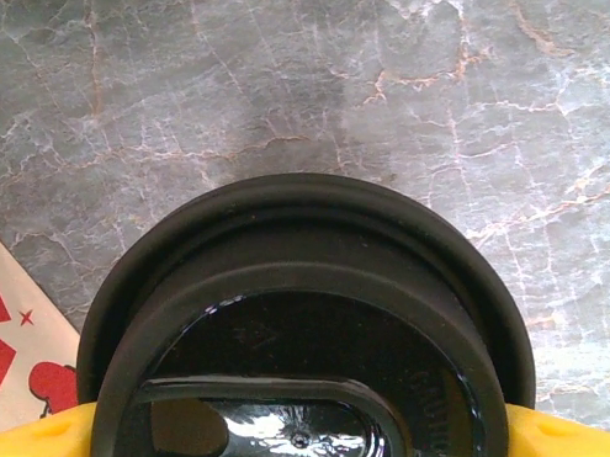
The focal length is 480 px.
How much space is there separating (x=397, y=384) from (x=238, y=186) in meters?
0.044

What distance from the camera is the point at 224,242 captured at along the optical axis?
0.084 m

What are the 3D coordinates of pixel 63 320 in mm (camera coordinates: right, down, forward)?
(-105, 40, 207)

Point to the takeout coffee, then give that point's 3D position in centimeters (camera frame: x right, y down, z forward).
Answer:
[298, 375], at (-0.1, 2.4, 7.9)

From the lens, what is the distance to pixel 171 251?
88mm

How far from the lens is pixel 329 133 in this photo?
0.619ft

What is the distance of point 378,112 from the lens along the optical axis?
0.186 m

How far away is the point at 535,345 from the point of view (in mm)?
213

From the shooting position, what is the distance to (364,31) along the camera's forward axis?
17.9 cm

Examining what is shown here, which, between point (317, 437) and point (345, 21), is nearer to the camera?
point (317, 437)

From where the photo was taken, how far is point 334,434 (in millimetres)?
82

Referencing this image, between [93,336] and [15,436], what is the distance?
21mm

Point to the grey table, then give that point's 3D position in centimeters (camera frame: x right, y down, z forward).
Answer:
(274, 54), at (-1.1, -6.4, 18.1)

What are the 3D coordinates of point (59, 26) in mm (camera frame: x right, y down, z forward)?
(-90, -74, 178)

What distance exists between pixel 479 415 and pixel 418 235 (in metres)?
0.032

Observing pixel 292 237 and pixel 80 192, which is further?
pixel 80 192

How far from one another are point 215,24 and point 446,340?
0.491 ft

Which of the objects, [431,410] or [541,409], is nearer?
[431,410]

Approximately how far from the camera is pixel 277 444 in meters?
0.083
